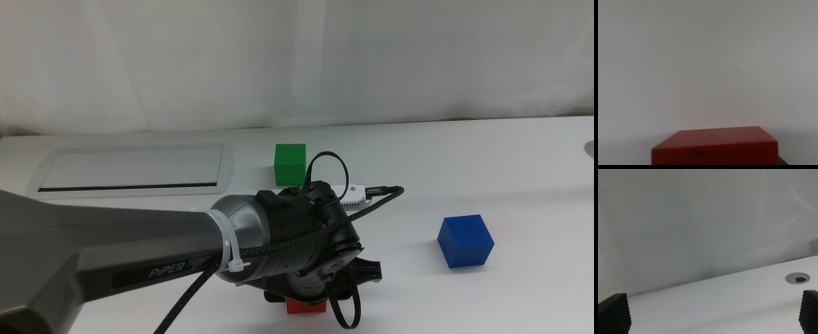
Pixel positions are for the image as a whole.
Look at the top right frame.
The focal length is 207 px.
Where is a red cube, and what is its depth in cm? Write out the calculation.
Location: (714, 146)
Edge pixels: (656, 145), (778, 145)
Size in the image = 778 - 656 = 122 px
Physical size ≈ 4.9 cm
Depth = focal length · physical size / size in the image = 207 · 4.9 / 122 = 8.3 cm
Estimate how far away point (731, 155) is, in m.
0.08
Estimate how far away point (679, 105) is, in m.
0.11
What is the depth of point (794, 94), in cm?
11.2
